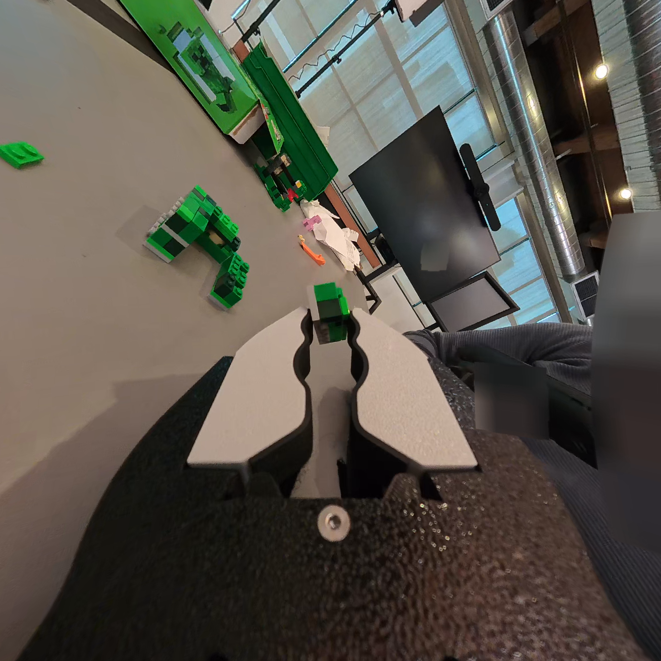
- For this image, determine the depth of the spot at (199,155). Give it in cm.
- Roughly 30.8 cm
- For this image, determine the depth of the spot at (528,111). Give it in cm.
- Roughly 293.4 cm
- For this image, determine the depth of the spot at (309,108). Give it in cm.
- Roughly 361.4 cm
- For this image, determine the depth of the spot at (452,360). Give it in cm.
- Roughly 47.1 cm
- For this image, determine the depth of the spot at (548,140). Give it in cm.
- Roughly 305.7 cm
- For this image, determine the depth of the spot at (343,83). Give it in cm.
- Roughly 349.7 cm
